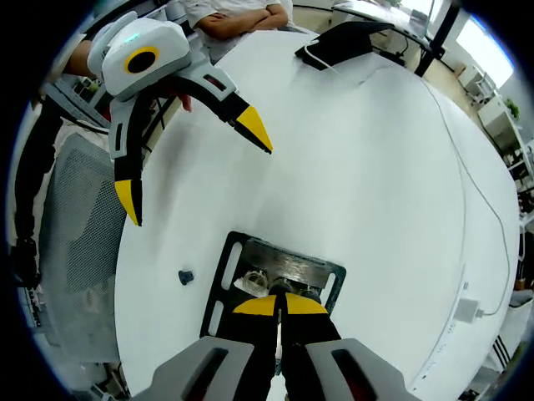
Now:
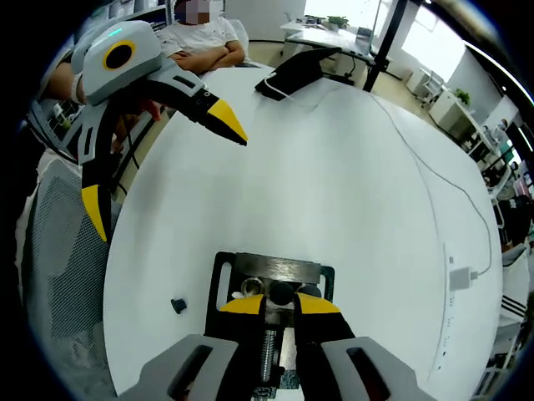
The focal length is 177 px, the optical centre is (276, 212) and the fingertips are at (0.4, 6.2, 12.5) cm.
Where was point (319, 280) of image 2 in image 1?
[326, 282]
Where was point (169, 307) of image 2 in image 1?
[176, 278]
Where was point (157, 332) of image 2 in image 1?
[162, 299]
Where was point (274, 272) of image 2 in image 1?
[281, 269]
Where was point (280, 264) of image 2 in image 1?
[289, 261]
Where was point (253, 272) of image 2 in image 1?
[259, 265]
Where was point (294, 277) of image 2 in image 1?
[300, 278]
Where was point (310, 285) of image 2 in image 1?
[314, 289]
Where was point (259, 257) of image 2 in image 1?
[268, 250]
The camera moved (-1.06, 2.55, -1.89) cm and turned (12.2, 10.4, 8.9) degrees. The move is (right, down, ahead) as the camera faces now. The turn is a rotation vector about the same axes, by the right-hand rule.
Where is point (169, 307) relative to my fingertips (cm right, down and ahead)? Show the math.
Same point in image 1: (176, 278)
Lens distortion: too large to triangulate
Estimated depth: about 16.0 cm
Right of the camera: about -12.8 cm
Down from the camera: about 11.4 cm
From the fingertips = (right, down, depth) - fingertips = (-12.8, 11.4, 16.0) - (0.4, 6.2, 12.5) = (-13.2, 5.2, 3.5) cm
Would closing now pinch that exact spot? no
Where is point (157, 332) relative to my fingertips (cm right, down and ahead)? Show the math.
Same point in image 1: (162, 299)
Lens distortion: too large to triangulate
Estimated depth: about 14.3 cm
Right of the camera: about -14.7 cm
Down from the camera: about 14.9 cm
From the fingertips = (right, down, depth) - fingertips = (-14.7, 14.9, 14.3) - (0.4, 6.2, 12.5) = (-15.1, 8.7, 1.8) cm
Would closing now pinch that exact spot? no
